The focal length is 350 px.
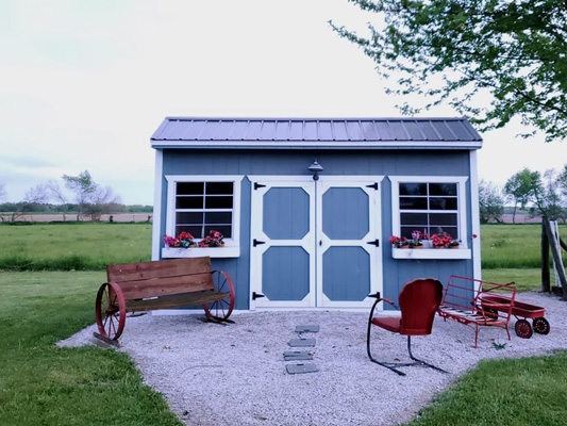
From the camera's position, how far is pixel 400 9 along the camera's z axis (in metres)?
7.55

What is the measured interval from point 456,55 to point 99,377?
27.4 ft

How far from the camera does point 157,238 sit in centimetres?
561

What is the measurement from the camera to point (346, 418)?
2425 mm

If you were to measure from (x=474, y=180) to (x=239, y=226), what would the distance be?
12.7 ft

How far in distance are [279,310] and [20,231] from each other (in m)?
19.6

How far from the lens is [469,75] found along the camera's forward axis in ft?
25.5

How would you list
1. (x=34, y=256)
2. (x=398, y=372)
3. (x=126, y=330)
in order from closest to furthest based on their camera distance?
(x=398, y=372) → (x=126, y=330) → (x=34, y=256)

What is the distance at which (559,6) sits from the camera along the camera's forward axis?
6.69 metres

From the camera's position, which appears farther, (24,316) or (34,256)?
(34,256)

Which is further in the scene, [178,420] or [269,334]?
[269,334]

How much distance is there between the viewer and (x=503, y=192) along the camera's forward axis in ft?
68.6

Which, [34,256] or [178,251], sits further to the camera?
[34,256]

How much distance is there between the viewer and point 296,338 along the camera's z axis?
4312 millimetres

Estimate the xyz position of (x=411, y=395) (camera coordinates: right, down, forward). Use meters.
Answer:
(1.02, 1.45, 2.78)

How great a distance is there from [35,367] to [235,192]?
11.2 feet

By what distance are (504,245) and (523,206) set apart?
30.4 ft

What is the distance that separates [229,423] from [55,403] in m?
1.32

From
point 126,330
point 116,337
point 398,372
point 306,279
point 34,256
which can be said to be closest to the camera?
point 398,372

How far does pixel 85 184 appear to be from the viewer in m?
31.5

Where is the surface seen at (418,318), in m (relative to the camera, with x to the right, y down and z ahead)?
(1.28, 1.00, 3.30)

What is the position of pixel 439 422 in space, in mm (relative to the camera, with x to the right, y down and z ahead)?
(1034, 1381, 2305)

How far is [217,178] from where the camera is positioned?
5.73 metres
